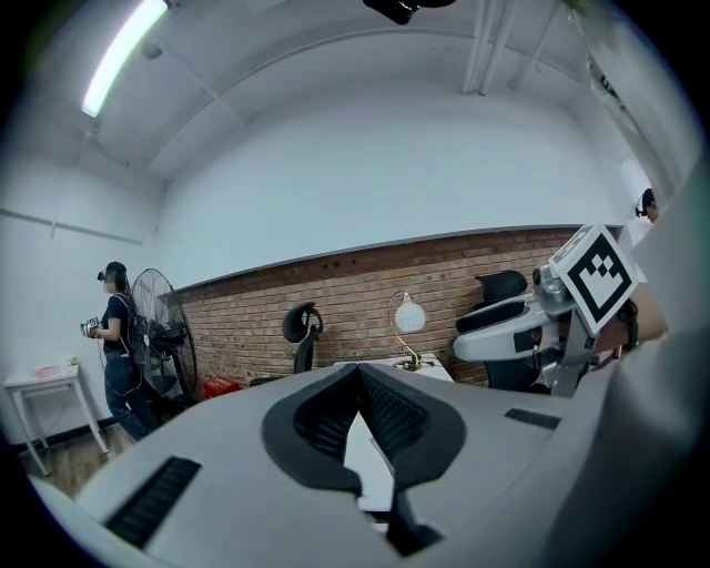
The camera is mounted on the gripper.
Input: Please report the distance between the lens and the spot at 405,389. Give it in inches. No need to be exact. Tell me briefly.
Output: The distance from the camera to the spot at 405,389 is 3 inches.
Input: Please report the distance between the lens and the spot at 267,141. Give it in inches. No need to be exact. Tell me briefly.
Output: The distance from the camera to the spot at 267,141 is 42 inches.
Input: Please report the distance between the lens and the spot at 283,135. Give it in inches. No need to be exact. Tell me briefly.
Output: The distance from the camera to the spot at 283,135 is 41 inches.
